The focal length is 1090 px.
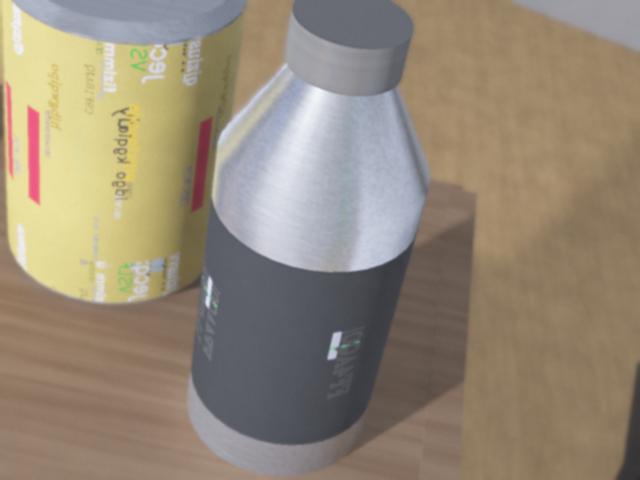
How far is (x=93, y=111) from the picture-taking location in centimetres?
32.0

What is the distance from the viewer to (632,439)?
93.2cm

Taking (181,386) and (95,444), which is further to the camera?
(181,386)

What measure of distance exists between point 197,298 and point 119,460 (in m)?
0.076

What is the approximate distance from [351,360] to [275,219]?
56 mm

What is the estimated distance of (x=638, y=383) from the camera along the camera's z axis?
39.20 inches

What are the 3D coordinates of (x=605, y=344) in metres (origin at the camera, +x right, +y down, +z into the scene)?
(0.562, 0.206, 2.149)

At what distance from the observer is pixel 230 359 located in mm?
307

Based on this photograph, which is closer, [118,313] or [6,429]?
[6,429]

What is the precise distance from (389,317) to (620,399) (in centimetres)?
183.4

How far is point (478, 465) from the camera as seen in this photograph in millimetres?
1862

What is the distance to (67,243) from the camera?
1.163 feet

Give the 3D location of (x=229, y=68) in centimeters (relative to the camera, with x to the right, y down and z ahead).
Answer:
(-2.8, -5.3, 33.7)

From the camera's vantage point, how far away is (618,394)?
204.8 cm

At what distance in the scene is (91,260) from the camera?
357 millimetres

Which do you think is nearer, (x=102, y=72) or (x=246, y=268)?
(x=246, y=268)

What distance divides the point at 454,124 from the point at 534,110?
24.9 cm
